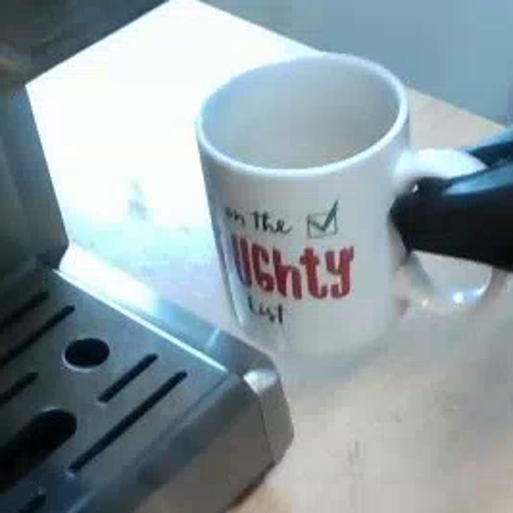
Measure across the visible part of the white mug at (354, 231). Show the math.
Actual size ≈ 11.5 cm
Edge pixels: (318, 55), (377, 341)
Apparent size = sqrt((377 - 318)^2 + (341 - 55)^2) = 292 px
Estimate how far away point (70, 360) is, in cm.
47.7
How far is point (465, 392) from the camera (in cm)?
54.1
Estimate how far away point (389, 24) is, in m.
1.520
